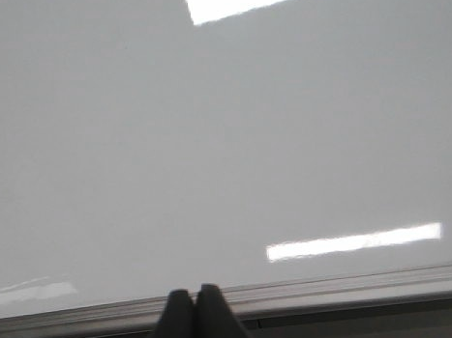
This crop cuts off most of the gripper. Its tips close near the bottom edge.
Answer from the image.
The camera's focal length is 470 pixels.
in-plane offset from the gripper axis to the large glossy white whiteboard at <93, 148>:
left 7.5 centimetres / down 2.2 centimetres
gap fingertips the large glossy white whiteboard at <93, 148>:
25.9 centimetres
